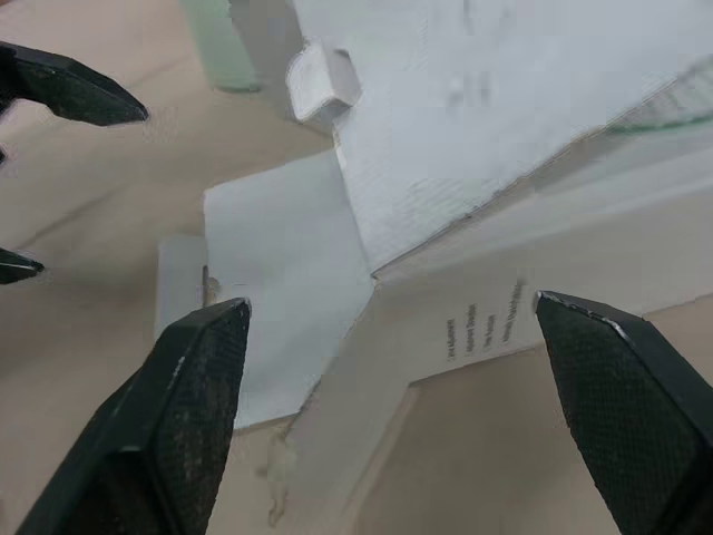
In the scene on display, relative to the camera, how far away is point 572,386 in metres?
0.086

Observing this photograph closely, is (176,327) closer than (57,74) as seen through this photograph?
Yes

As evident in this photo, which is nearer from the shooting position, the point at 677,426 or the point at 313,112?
the point at 677,426

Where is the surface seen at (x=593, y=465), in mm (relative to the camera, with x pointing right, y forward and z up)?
(42, 78, -36)

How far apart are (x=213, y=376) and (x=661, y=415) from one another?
7.0cm

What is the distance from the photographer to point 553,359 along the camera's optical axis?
0.312 ft

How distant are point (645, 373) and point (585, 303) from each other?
0.076ft

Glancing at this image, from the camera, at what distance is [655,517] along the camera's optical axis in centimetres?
6.3

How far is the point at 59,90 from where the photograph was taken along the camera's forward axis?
0.635ft

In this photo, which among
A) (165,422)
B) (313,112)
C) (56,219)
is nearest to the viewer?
(165,422)

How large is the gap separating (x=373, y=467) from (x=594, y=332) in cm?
12.1

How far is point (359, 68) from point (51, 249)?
249 millimetres

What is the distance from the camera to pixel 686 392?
0.061 m

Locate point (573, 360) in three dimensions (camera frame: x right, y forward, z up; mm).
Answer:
(42, 86, -18)

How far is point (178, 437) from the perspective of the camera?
0.062 meters

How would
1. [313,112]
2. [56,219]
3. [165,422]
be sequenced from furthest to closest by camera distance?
[56,219]
[313,112]
[165,422]

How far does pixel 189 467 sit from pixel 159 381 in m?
0.014

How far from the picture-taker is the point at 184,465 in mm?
63

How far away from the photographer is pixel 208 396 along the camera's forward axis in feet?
0.239

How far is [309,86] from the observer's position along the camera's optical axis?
18.8 cm

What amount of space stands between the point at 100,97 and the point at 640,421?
0.229 metres

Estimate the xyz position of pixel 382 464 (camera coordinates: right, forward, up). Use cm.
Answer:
(0.9, 17.2, -7.7)
